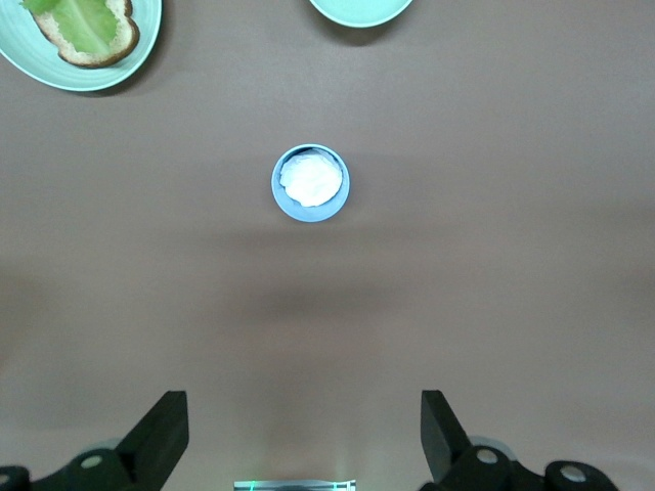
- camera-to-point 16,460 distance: 23.9 in
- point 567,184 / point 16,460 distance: 35.2 in
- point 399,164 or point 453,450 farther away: Point 399,164
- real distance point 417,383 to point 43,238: 21.7 in
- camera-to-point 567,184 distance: 20.2 in
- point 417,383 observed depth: 23.2 in
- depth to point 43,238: 20.2 in
